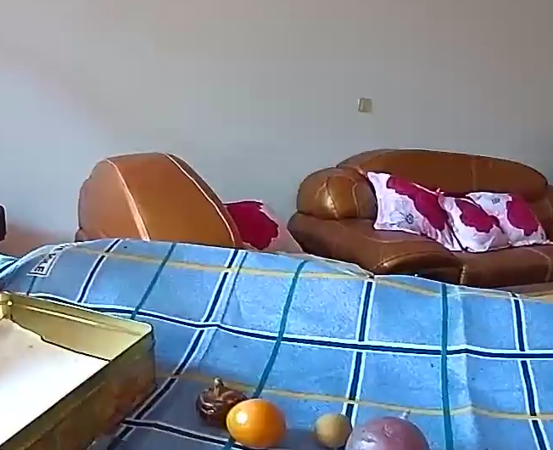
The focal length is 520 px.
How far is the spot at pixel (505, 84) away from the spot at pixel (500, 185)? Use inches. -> ~33.2 inches
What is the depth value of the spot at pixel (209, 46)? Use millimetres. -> ~2656 millimetres
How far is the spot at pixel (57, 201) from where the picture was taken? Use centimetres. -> ~251.4 centimetres
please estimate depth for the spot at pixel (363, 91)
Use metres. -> ~3.052 metres
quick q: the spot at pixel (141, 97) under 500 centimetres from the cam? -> yes
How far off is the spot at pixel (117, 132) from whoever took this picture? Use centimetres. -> ~257.5 centimetres
